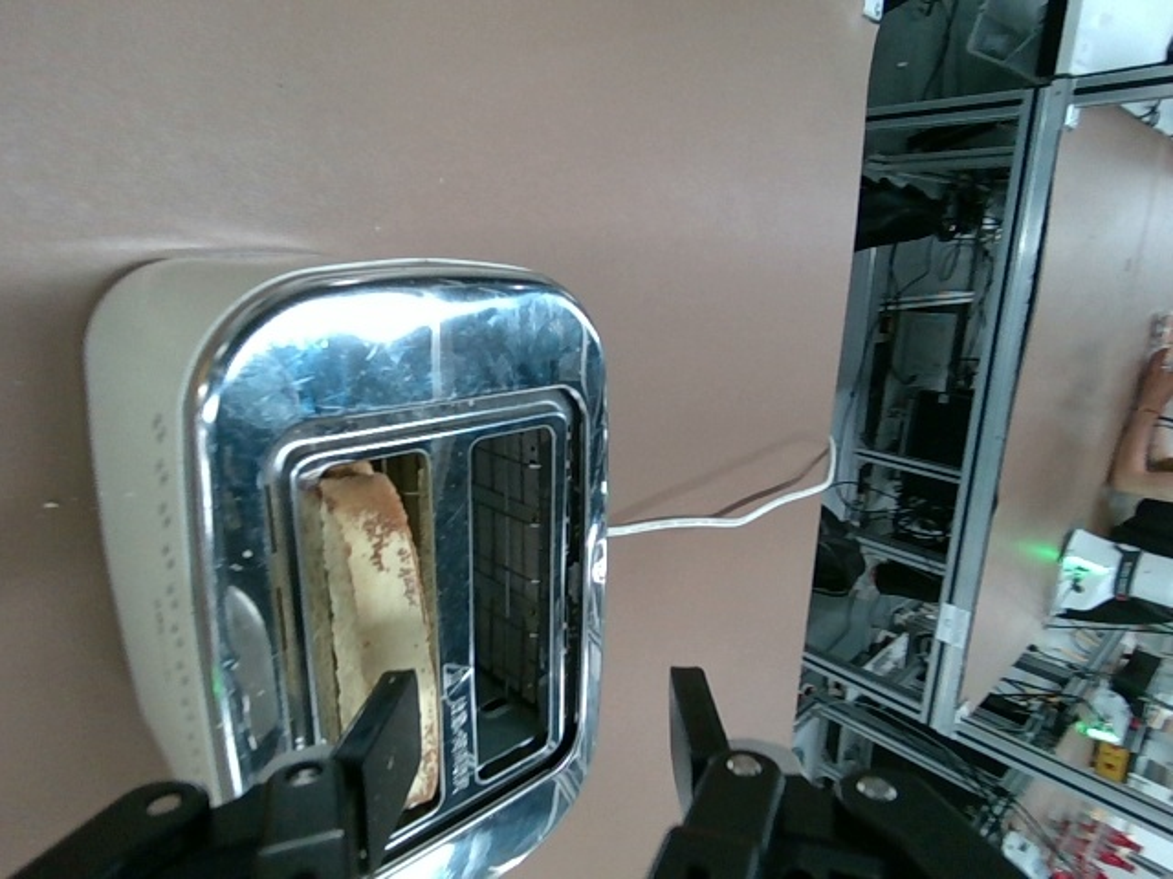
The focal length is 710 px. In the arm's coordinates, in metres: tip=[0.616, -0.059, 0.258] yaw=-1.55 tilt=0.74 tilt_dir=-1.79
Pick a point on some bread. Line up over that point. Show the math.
Bread: at (372, 627)
Going straight down, the gripper lands at: (403, 597)
Error right in the image ≈ -0.010 m
Error up in the image ≈ -0.007 m
Image right, in the arm's axes = (cos(yaw), sin(yaw)) = (cos(-1.55), sin(-1.55)) = (0.021, -1.000)
Image up, in the arm's axes = (-sin(yaw), cos(yaw)) = (1.000, 0.021)
Move = error right × image right + error up × image up = -0.010 × (0.021, -1.000) + (-0.007) × (1.000, 0.021) = (-0.007, 0.010) m
Target = tip + move = (0.616, -0.059) + (-0.007, 0.010) = (0.609, -0.049) m
Length of the move = √((-0.007)² + 0.010²) = 0.012 m
Lined up to begin with (within 0.02 m)? 0.012 < 0.02, so yes
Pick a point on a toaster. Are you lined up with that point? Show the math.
Toaster: at (250, 379)
Going straight down, the gripper lands at: (403, 597)
Error right in the image ≈ -0.031 m
Error up in the image ≈ 0.069 m
Image right, in the arm's axes = (cos(yaw), sin(yaw)) = (cos(-1.55), sin(-1.55)) = (0.021, -1.000)
Image up, in the arm's axes = (-sin(yaw), cos(yaw)) = (1.000, 0.021)
Move = error right × image right + error up × image up = -0.031 × (0.021, -1.000) + 0.069 × (1.000, 0.021) = (0.068, 0.032) m
Target = tip + move = (0.616, -0.059) + (0.068, 0.032) = (0.684, -0.027) m
Length of the move = √(0.068² + 0.032²) = 0.075 m
Lined up (within 0.02 m)? 0.075 ≥ 0.02, so no
